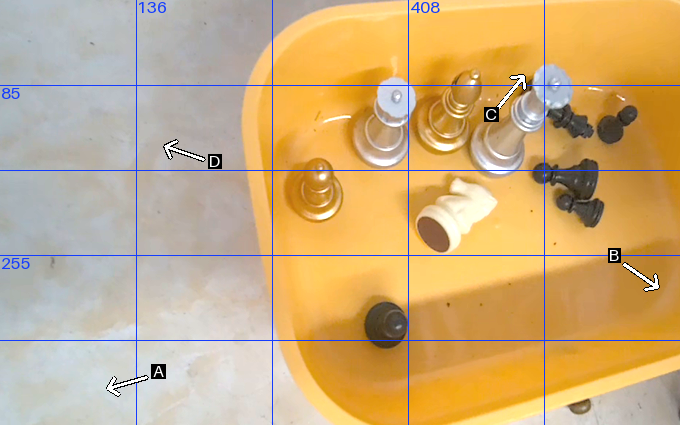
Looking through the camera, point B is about 259 mm away.
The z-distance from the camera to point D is 249 mm.
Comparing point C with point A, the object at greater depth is point C.
